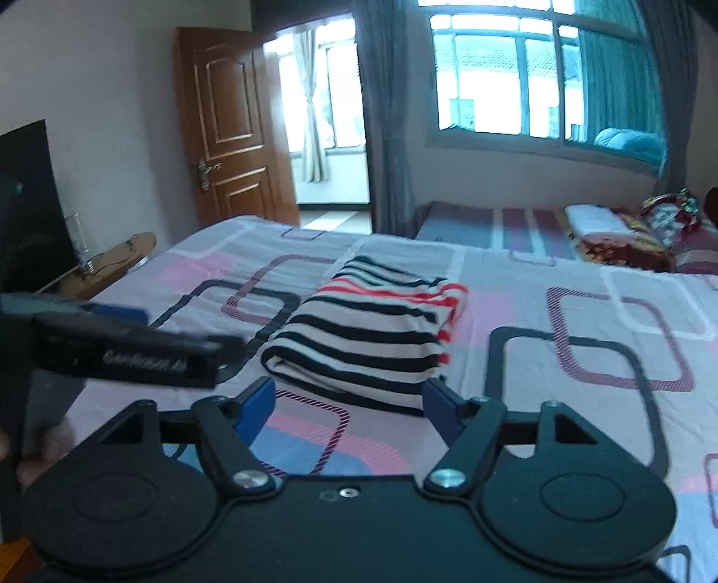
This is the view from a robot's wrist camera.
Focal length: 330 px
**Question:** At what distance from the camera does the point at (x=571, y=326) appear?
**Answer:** Somewhere near 44.1cm.

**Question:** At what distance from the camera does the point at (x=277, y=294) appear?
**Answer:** Somewhere near 60.2cm.

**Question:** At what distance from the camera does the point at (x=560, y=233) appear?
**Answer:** Somewhere near 152.7cm.

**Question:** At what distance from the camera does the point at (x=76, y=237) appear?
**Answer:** Somewhere near 109.7cm.

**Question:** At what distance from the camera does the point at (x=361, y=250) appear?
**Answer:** Somewhere near 73.9cm.

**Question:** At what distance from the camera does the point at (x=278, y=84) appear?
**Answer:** Somewhere near 216.6cm.

